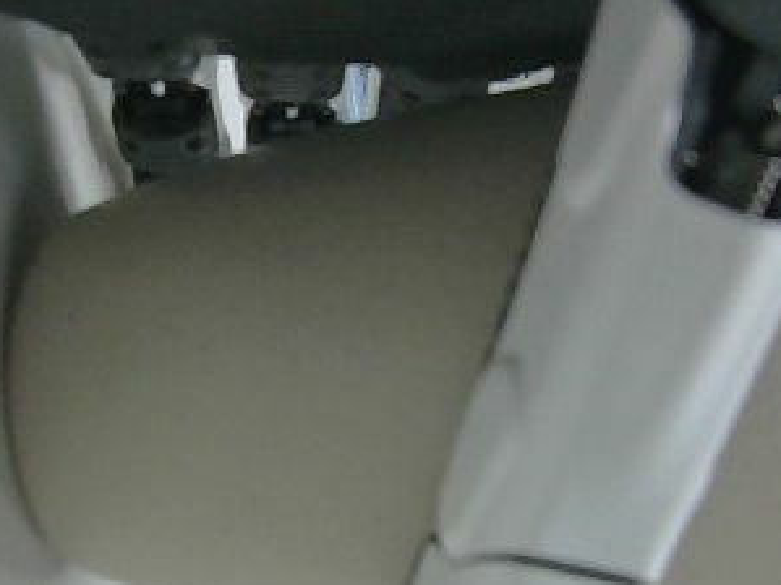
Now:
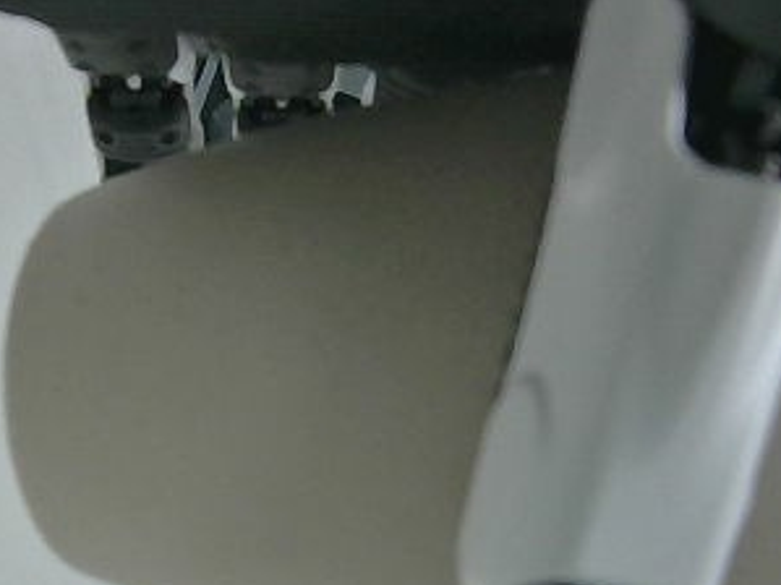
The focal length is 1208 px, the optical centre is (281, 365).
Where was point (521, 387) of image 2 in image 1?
moved
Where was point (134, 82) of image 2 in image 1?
moved
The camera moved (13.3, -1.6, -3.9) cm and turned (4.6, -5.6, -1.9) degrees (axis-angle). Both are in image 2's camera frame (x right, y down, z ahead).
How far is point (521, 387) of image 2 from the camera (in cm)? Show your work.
In image 1: it moved, so can't triangulate
Depth by eye ≈ 8.3 cm
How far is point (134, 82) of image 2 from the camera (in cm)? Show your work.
In image 1: it moved, so can't triangulate
Depth by eye ≈ 16.9 cm
